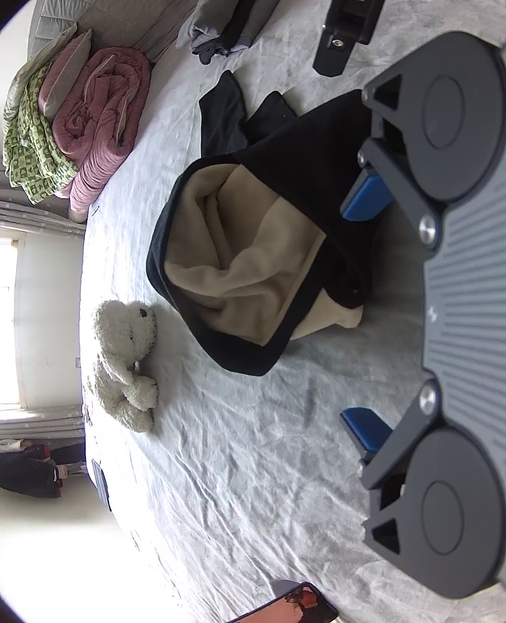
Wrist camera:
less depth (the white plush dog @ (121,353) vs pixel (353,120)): pixel (353,120)
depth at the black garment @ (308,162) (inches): 8.1
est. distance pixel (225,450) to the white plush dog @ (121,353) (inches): 10.0
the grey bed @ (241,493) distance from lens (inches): 12.6
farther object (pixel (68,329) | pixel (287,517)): pixel (68,329)
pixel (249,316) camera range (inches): 9.8
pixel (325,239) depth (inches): 8.3
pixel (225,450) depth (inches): 13.7
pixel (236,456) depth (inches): 13.1
